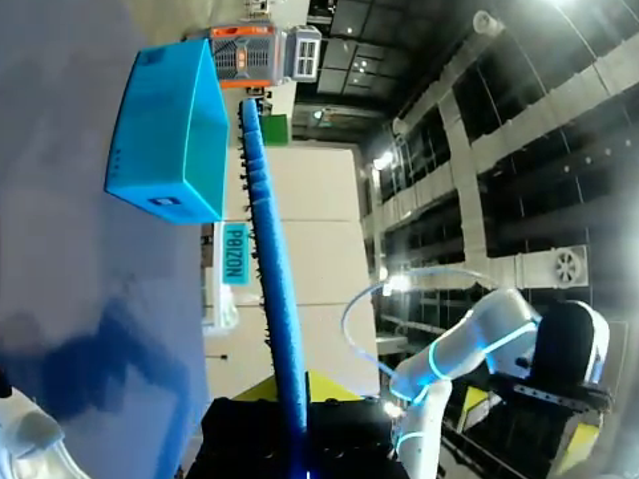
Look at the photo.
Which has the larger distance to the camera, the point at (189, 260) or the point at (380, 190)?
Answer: The point at (380, 190).
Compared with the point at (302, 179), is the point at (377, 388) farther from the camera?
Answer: No.
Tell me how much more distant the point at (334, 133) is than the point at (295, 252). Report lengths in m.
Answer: Around 5.15 m.
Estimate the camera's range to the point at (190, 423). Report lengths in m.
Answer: Around 0.66 m.
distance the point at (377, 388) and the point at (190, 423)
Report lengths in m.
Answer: Around 1.84 m.
